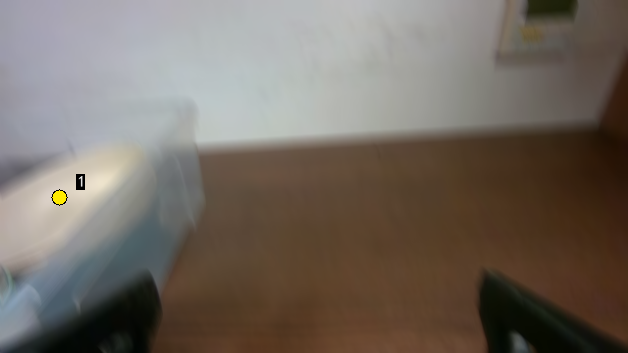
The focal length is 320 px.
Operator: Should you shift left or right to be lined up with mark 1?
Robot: I'm going with left.
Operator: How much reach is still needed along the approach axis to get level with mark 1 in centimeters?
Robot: 28.4cm more.
